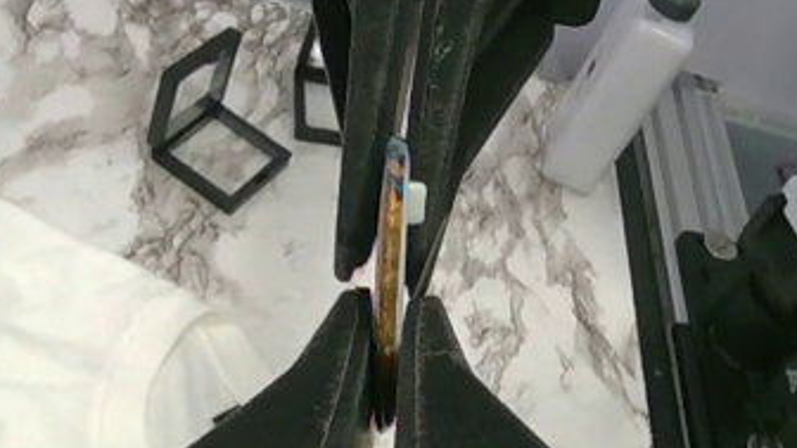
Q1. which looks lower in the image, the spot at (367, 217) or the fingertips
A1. the fingertips

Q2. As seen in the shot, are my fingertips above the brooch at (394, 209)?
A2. no

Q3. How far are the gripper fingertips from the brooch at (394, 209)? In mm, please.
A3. 20

